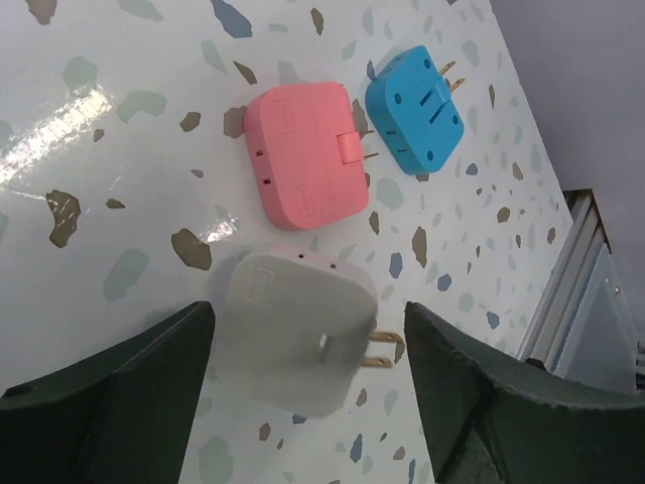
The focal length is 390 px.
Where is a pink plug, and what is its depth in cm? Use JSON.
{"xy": [305, 153], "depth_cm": 17.8}
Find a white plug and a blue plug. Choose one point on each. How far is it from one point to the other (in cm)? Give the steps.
White plug: pixel (302, 338), depth ≈ 14.4 cm
Blue plug: pixel (413, 119), depth ≈ 22.2 cm
Difference in the image plane ≈ 12.0 cm
Depth difference = 22.2 − 14.4 = 7.8 cm
Straight-line distance = √(difference in the image plane² + depth difference²) = √(12.0² + 7.8²) = 14.3 cm
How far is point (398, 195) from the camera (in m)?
0.24
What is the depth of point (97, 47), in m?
0.14
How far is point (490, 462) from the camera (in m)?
0.07
